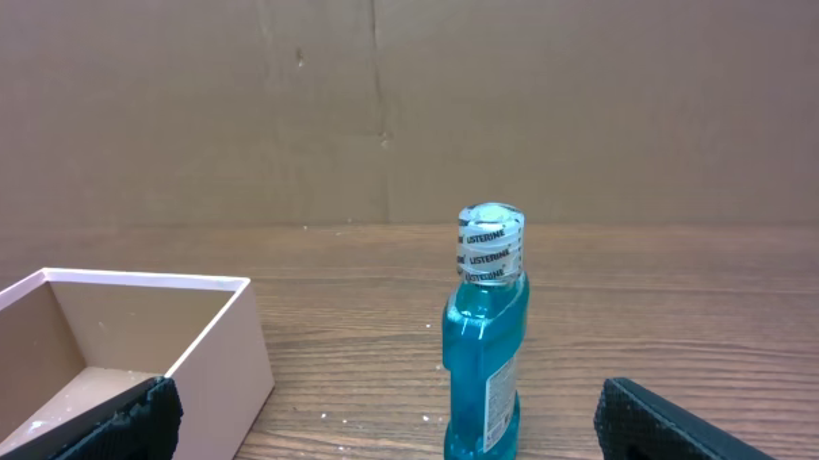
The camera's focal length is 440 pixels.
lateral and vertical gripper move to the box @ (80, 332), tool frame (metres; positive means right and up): -0.26, -0.15
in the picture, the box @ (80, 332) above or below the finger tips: above
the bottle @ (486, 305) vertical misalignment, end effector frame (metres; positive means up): -0.04
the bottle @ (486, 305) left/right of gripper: right
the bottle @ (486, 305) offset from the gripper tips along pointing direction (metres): 0.10
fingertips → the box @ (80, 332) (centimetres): 38
